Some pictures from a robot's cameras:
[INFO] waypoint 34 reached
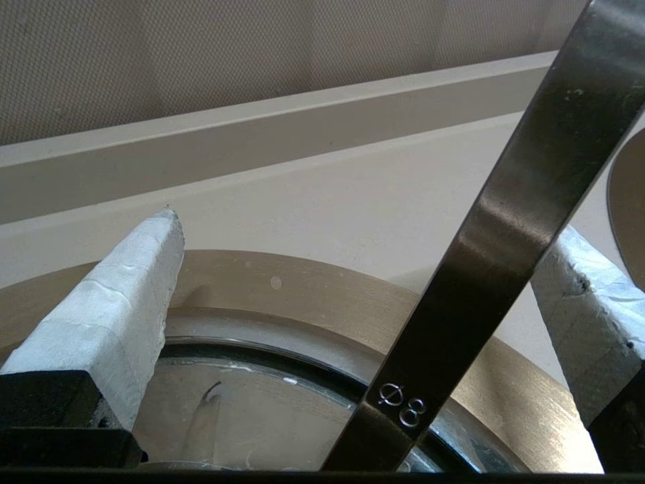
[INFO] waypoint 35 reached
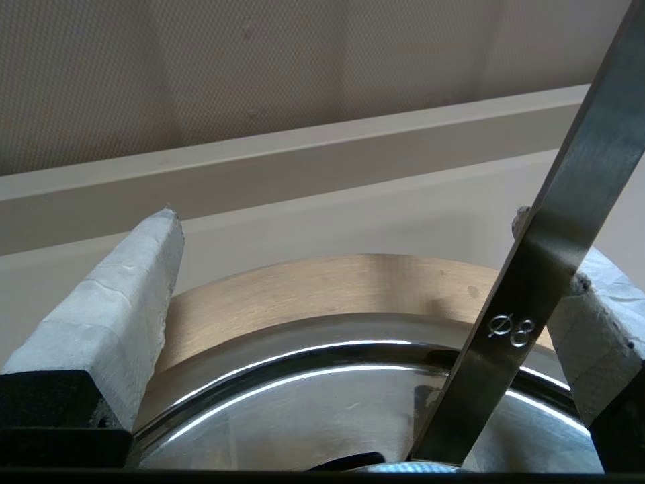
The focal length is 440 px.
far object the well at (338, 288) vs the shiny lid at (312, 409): well
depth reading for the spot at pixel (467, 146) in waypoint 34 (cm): 23.4
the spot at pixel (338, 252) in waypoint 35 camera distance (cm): 18.5
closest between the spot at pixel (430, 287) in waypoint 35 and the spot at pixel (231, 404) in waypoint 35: spot at pixel (231, 404) in waypoint 35
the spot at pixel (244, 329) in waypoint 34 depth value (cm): 14.7
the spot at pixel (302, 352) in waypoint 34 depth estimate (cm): 14.2
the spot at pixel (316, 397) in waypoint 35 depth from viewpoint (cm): 14.1
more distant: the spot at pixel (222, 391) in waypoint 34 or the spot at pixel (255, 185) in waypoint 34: spot at pixel (255, 185) in waypoint 34
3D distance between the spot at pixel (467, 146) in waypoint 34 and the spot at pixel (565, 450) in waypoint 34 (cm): 15.5
